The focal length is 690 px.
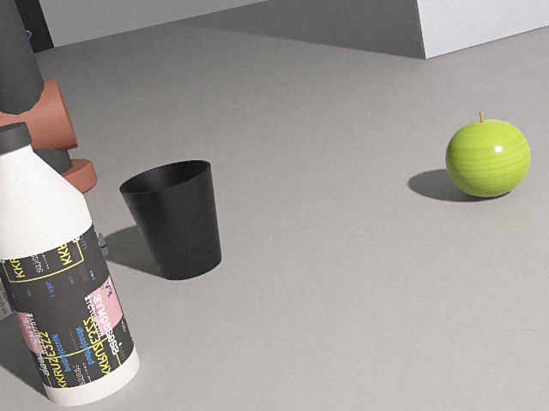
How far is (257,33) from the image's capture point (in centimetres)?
277.1

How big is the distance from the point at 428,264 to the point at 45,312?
295mm

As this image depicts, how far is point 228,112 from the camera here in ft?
4.421

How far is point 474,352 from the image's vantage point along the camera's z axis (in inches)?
16.86

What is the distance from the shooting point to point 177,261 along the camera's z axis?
2.053 ft

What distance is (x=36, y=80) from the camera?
3.149 ft

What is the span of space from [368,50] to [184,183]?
3.885 feet

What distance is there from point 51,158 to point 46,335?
588mm

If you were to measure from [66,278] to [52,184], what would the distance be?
0.062 meters

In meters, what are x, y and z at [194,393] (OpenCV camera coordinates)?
(-0.053, 0.125, 0.456)

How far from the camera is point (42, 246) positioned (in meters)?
0.437

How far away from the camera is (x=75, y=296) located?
45.3 cm

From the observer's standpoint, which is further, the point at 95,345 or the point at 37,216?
the point at 95,345

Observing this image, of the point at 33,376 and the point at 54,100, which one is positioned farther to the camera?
the point at 54,100

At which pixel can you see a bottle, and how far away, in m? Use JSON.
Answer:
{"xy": [59, 279], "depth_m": 0.446}

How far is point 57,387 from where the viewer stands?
47.3cm

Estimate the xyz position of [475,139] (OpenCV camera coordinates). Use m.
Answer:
(0.183, -0.060, 0.622)

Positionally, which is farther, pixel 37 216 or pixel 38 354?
pixel 38 354
